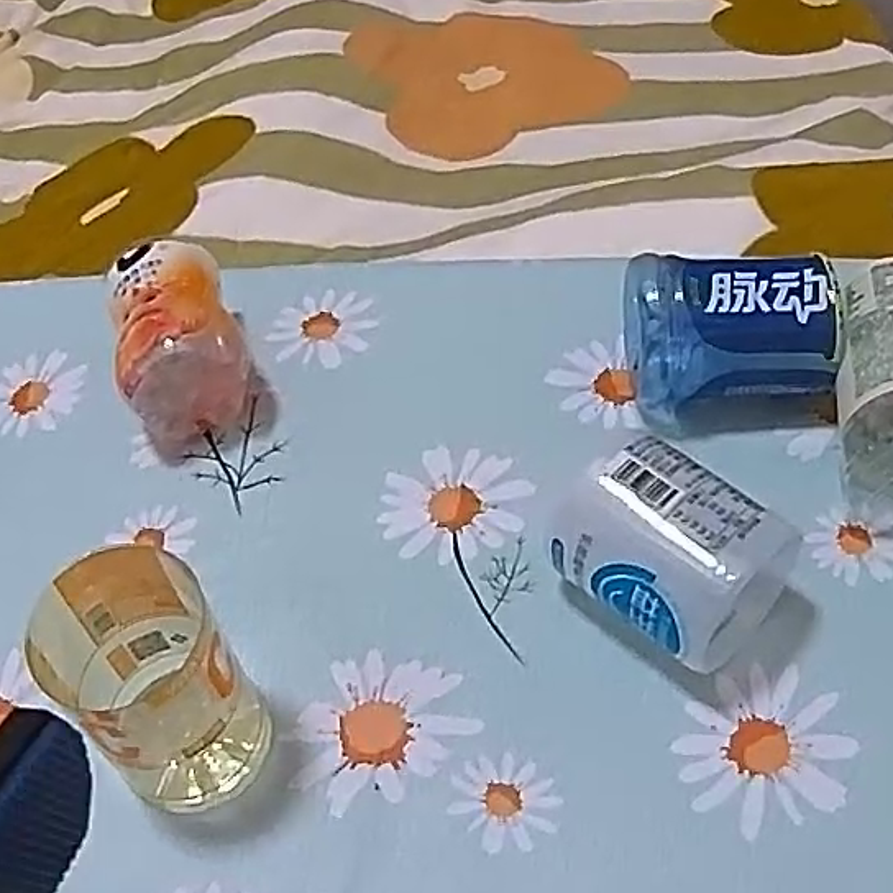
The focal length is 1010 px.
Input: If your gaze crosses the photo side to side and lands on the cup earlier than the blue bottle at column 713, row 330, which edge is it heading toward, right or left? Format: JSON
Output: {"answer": "right"}
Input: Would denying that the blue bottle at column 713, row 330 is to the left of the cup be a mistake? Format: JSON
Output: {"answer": "no"}
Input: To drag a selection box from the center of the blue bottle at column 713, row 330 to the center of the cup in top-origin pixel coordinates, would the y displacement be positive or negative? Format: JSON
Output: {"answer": "positive"}
